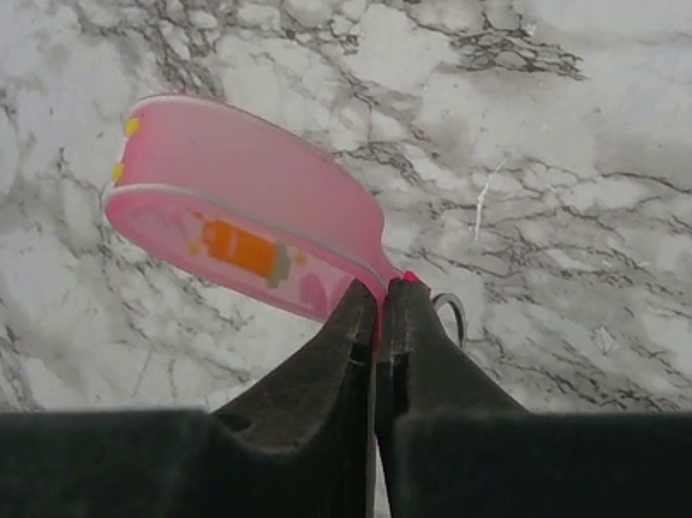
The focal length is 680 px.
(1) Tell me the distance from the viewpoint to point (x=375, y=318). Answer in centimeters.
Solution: 12.3 cm
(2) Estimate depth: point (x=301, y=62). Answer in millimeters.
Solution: 372 mm
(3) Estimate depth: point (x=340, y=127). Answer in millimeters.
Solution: 354 mm
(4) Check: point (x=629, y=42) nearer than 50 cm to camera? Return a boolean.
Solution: true
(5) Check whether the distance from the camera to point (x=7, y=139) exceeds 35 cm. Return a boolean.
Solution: true
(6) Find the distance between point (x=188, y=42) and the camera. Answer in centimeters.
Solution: 41.9 cm
